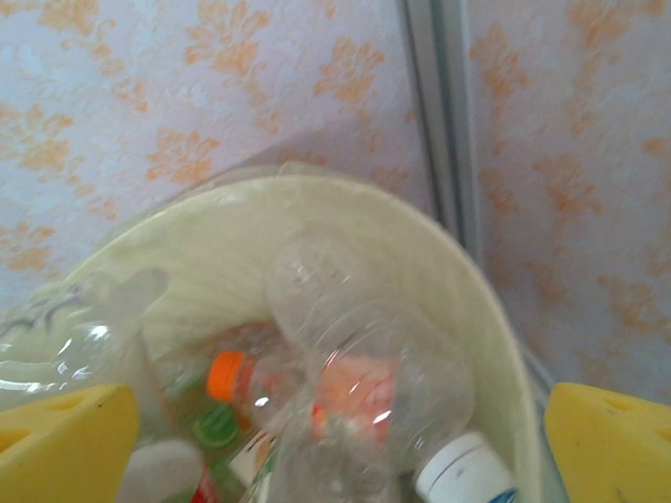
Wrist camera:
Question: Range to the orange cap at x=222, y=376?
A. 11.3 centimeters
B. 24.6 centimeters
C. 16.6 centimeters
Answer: B

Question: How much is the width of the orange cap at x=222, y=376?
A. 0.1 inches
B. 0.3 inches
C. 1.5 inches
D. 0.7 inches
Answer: D

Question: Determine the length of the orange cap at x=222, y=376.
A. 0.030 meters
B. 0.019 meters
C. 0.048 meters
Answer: A

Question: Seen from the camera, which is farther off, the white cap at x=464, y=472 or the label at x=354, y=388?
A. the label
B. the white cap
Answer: A

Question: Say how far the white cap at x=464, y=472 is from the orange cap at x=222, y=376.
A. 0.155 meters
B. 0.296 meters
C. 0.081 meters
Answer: A

